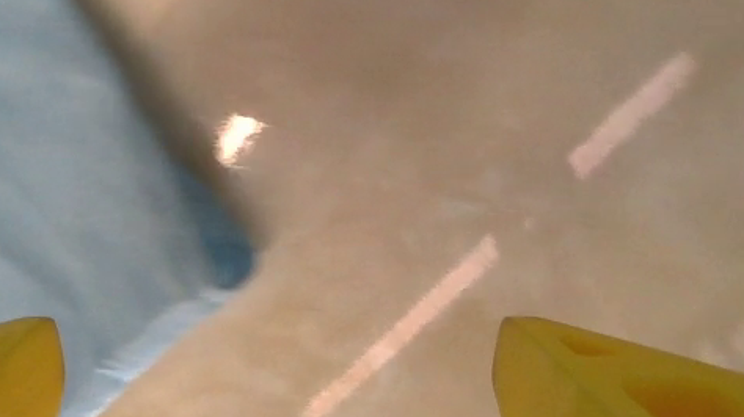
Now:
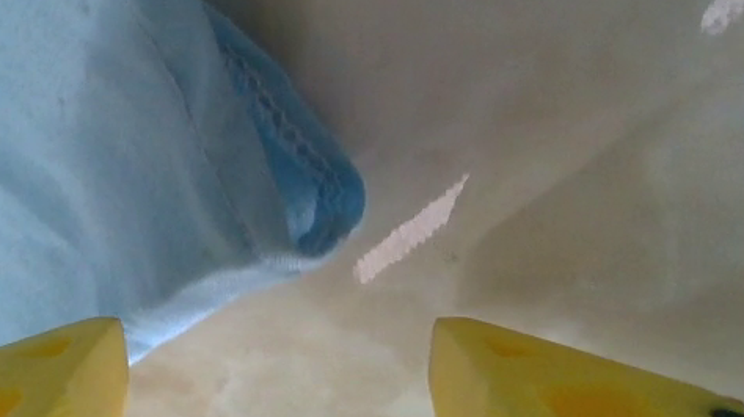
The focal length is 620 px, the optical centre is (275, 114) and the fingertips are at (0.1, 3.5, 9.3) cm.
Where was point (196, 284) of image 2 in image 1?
[158, 318]
